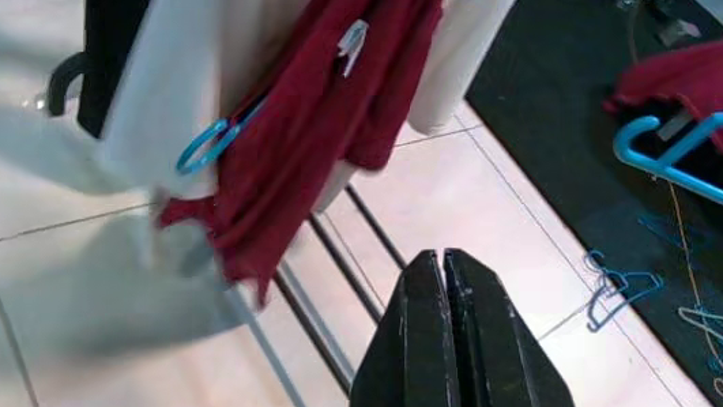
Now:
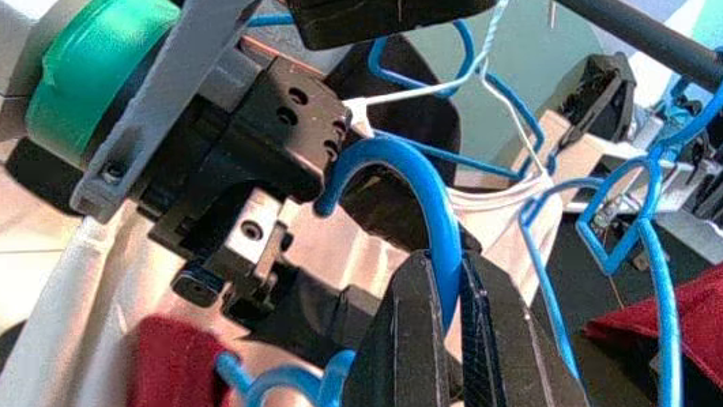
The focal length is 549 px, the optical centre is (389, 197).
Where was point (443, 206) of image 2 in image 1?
moved
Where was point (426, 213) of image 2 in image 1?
moved
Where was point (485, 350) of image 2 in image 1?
on the gripper
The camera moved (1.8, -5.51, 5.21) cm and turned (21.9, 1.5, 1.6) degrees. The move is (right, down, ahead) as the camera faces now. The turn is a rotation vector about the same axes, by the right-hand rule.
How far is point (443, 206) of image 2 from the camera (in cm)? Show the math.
Match in image 1: it moved, so can't triangulate
Depth ≈ 10.6 cm
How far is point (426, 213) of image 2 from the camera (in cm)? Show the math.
Match in image 1: it moved, so can't triangulate
Depth ≈ 10.7 cm
